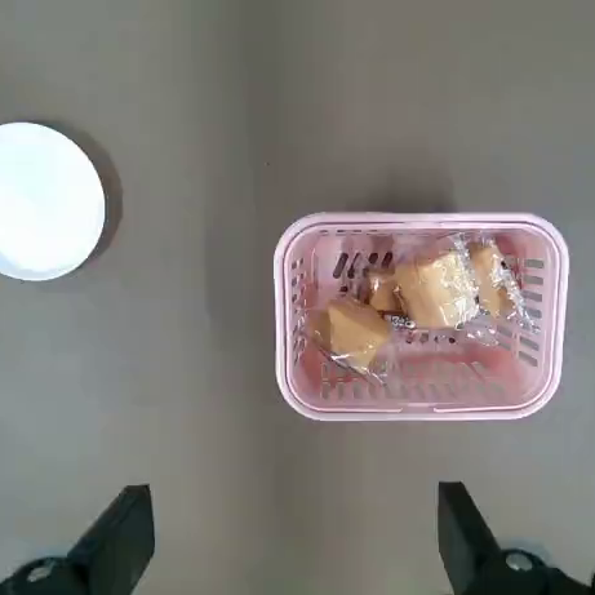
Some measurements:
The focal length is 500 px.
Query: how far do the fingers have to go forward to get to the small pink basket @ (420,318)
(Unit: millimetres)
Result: 394 millimetres.
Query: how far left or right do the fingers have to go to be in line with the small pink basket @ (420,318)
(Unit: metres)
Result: Right: 0.109 metres.
